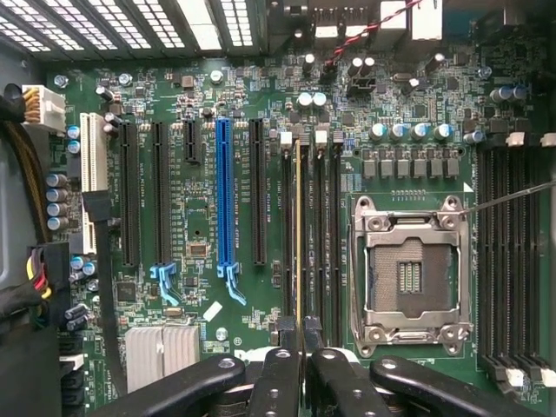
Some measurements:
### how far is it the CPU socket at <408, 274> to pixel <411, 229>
0.029 m.

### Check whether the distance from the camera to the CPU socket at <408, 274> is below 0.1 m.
Nope.

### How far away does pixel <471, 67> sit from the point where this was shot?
0.215 m.

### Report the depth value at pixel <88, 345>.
0.221 m.

